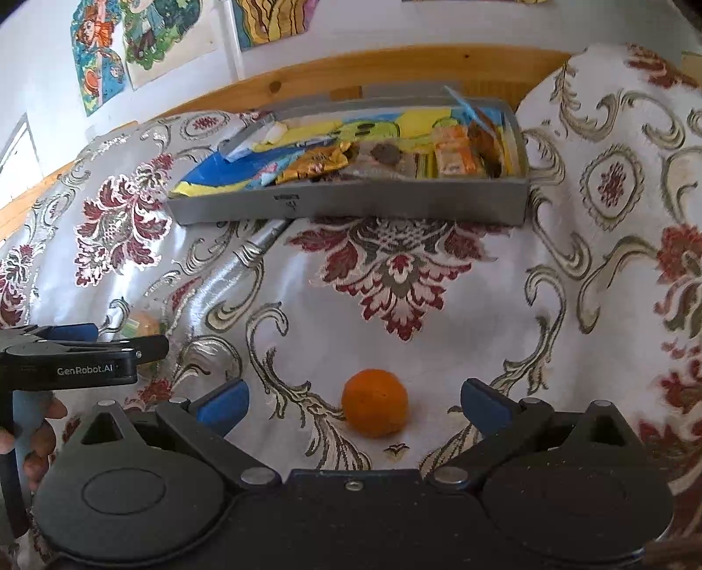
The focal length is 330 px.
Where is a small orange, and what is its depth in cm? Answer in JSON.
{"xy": [375, 408], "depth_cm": 16.7}
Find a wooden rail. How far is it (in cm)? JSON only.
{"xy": [395, 73], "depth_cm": 37.1}
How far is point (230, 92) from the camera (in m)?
0.43
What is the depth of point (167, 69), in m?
0.47
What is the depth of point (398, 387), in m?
0.17
